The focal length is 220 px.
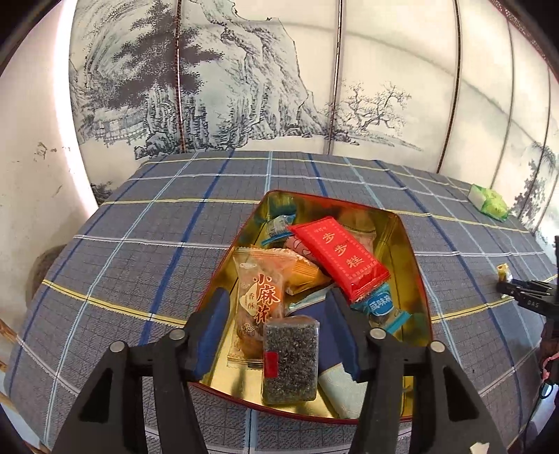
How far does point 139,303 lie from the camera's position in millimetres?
187

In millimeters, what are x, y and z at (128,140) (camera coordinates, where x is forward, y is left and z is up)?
(579, 538, 347)

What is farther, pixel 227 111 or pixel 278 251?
pixel 227 111

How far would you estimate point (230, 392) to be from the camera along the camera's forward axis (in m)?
0.133

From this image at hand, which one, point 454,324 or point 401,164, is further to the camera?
point 401,164

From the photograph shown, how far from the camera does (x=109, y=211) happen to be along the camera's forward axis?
319 mm

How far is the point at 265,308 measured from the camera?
0.526ft

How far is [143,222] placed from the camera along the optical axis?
0.296m

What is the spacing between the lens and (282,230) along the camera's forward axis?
0.821 ft

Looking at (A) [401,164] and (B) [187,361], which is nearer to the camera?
(B) [187,361]

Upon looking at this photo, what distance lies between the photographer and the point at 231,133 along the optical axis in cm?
63.6

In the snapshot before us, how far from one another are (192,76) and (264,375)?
0.736 metres

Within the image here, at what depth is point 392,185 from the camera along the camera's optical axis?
1.472 ft

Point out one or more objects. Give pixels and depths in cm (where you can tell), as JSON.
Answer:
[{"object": "sesame bar", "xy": [290, 359], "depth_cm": 12.2}, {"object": "scuffed white wall", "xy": [37, 167]}, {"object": "folding screen", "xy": [244, 77], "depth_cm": 51.7}]

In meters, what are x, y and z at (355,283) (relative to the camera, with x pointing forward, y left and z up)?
(0.185, -0.071, -0.042)

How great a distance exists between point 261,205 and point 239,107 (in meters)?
0.506

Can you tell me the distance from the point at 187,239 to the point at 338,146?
2.046ft

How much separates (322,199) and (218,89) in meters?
0.542
